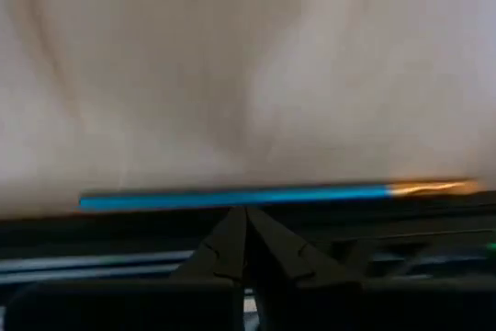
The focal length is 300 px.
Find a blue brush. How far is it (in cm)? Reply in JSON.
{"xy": [231, 197], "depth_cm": 13.6}
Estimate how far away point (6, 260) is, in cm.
12.5
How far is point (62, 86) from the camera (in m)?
0.090
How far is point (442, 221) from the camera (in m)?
0.139
